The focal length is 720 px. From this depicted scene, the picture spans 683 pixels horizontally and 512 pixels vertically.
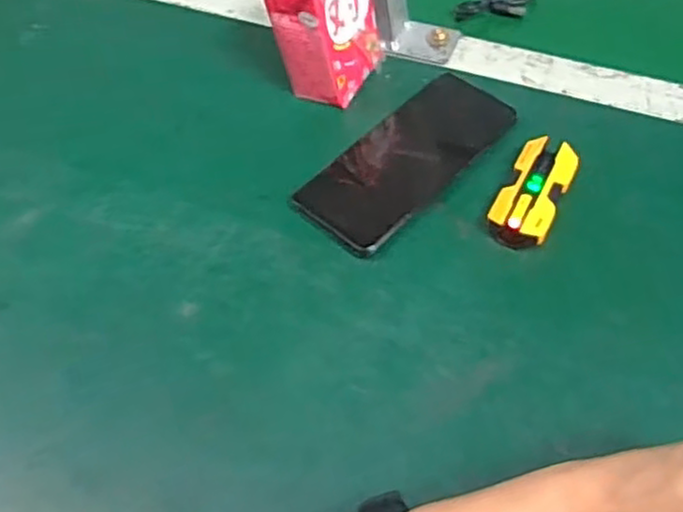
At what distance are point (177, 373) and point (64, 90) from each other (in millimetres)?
283

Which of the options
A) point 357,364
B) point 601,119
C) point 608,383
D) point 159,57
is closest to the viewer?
point 608,383

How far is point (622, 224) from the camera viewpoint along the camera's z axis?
0.448 metres

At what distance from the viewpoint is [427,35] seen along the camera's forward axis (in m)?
0.562

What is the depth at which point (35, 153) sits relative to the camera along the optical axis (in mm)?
593

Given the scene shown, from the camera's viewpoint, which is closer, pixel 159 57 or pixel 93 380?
pixel 93 380

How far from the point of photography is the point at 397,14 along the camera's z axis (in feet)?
1.809

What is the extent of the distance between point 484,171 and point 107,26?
13.77 inches

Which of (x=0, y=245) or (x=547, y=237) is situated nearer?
(x=547, y=237)

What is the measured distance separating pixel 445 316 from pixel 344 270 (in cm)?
7.2

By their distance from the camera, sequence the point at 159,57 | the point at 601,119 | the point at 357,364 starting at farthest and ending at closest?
the point at 159,57
the point at 601,119
the point at 357,364

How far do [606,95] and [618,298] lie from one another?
0.170 meters

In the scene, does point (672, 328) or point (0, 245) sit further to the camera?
point (0, 245)

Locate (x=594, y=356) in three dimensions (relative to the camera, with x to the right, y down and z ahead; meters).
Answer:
(0.148, 0.060, 0.405)

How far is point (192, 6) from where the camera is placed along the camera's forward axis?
2.077ft

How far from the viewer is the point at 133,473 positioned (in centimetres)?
42.5

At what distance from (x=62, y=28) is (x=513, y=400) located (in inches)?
19.09

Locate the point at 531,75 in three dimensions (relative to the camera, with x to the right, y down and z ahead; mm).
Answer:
(145, -139, 527)

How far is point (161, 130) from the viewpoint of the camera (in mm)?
588

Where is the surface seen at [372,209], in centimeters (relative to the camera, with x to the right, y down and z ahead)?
(2.2, -3.0, 47.0)

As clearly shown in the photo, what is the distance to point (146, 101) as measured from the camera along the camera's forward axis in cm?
60.8

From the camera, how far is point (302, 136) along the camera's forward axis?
21.28 inches

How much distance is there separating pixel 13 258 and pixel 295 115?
0.651 ft
